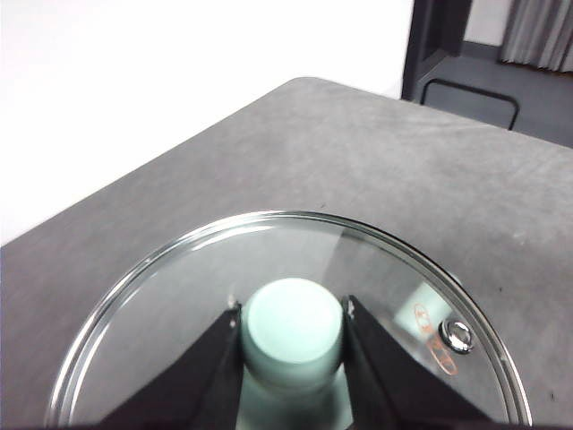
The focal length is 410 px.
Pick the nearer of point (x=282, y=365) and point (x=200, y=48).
point (x=282, y=365)
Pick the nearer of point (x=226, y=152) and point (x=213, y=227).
point (x=213, y=227)
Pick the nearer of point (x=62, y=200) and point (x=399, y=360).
point (x=399, y=360)
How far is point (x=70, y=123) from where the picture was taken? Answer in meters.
0.529
